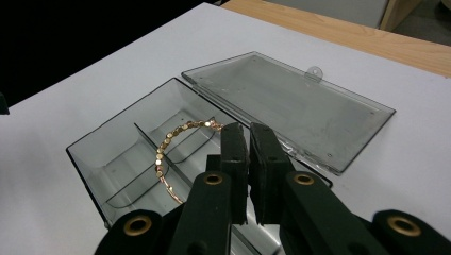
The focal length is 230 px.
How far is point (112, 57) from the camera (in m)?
0.380
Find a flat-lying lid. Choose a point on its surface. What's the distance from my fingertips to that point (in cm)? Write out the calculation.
Where the fingertips would meet: at (243, 140), depth ≈ 11.2 cm
Flat-lying lid: at (326, 120), depth ≈ 22.8 cm
Forward = object depth - fingertip depth = 22.8 - 11.2 = 11.6 cm
Right of the fingertips ≈ 9.1 cm
Down from the fingertips ≈ -1.3 cm
Straight-line distance = sqrt(forward^2 + right^2 + down^2) = sqrt(11.6^2 + 9.1^2 + (-1.3)^2) = 14.8 cm
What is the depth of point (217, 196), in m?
0.064
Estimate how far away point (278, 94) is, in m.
0.261
